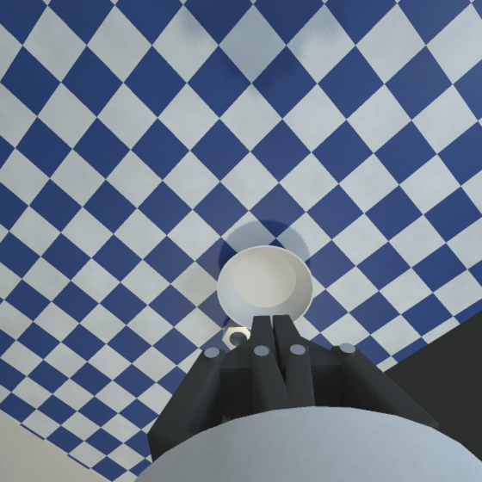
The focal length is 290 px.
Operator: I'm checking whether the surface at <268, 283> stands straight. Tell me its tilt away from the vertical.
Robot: 90 degrees
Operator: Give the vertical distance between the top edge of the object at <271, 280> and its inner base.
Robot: 0.9 in
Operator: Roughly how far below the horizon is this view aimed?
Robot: 70 degrees
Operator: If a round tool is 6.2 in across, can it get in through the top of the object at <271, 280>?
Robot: No
